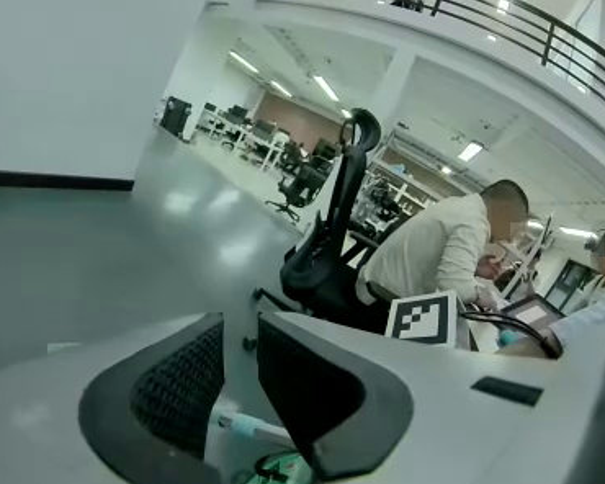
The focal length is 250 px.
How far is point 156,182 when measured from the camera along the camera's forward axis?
200.1 cm

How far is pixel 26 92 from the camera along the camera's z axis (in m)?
0.577

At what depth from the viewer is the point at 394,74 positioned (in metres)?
2.256

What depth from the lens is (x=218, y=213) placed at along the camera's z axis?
2.296m

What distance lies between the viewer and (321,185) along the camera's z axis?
3.602m

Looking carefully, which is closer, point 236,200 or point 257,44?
point 236,200

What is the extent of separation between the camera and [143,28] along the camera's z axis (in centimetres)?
87.2

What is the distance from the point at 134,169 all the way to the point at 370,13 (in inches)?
117.34

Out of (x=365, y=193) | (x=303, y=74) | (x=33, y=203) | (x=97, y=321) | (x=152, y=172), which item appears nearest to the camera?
(x=97, y=321)

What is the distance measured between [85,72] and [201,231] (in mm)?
1377

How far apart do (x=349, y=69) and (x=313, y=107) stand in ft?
4.728

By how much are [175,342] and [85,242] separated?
1.360 m

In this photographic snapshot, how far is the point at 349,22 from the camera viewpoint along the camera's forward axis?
2286mm

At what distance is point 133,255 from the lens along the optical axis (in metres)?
1.138

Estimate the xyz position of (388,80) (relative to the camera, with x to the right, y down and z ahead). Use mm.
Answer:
(988, -1621, 2291)

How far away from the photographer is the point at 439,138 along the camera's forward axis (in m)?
3.801

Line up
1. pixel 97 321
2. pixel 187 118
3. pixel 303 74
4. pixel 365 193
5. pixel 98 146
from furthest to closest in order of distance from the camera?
pixel 303 74, pixel 187 118, pixel 365 193, pixel 98 146, pixel 97 321

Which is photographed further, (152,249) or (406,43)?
(406,43)

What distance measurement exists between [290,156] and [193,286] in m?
4.105

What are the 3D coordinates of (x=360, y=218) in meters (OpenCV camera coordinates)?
(0.688, -0.269, 2.990)

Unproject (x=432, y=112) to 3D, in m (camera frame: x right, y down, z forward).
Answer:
(2.154, -1.922, 3.537)

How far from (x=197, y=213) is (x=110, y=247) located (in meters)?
1.007

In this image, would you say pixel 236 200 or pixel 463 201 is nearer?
pixel 463 201
